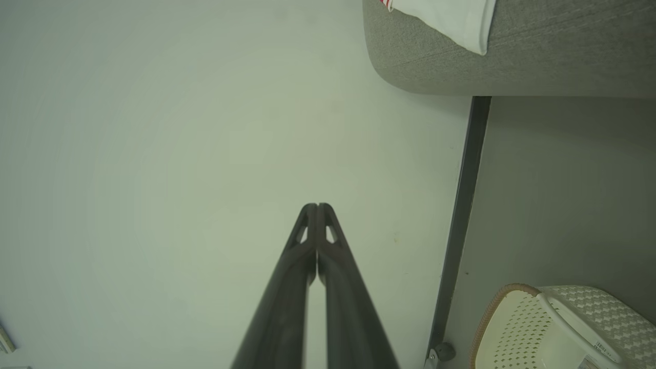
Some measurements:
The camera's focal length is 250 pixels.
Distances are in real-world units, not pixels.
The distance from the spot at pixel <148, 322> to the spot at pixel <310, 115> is 71.7 centimetres.
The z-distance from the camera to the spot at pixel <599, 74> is 15.2 centimetres.
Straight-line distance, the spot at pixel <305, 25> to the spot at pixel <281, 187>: 33.3 centimetres.
